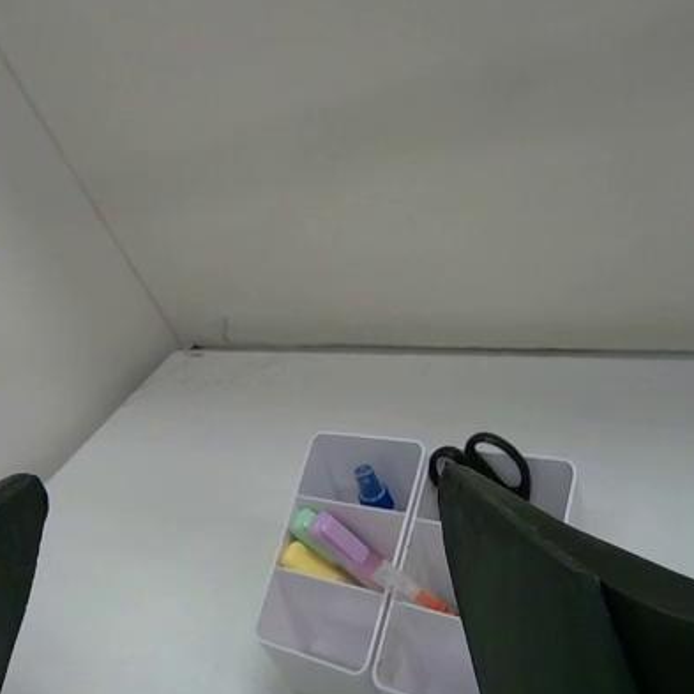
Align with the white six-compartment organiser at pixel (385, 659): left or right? Right, no doubt.
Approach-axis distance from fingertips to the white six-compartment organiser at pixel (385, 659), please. Something like 7.1 centimeters.
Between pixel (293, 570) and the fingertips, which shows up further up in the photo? In the photo, the fingertips appear further up.
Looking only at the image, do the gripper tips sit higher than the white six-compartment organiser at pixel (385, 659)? Yes.
